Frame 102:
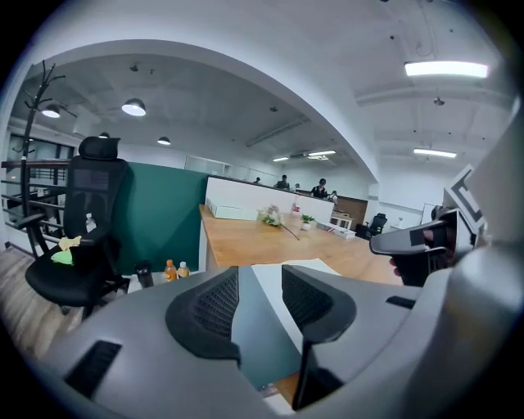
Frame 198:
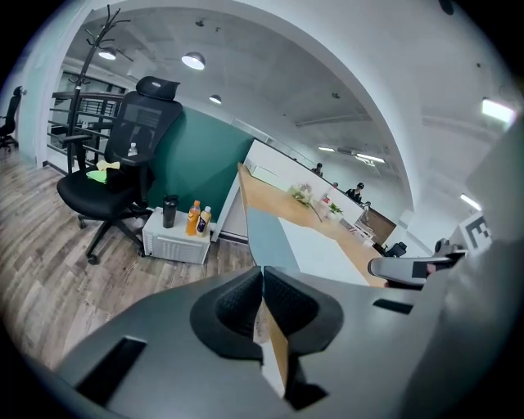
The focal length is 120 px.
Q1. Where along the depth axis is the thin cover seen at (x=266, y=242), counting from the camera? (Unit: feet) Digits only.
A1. 0.6

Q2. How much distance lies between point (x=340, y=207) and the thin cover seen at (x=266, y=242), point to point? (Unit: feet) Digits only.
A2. 4.7

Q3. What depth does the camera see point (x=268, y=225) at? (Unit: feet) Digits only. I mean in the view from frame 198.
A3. 0.8

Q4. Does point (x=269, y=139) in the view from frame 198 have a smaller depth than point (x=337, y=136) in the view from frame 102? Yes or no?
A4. No.

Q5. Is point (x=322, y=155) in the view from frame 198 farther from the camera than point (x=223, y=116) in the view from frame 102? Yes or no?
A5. Yes.

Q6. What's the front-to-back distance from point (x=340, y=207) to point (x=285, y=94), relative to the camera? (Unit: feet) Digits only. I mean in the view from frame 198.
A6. 6.9

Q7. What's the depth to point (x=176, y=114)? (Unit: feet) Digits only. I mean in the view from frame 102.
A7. 10.8

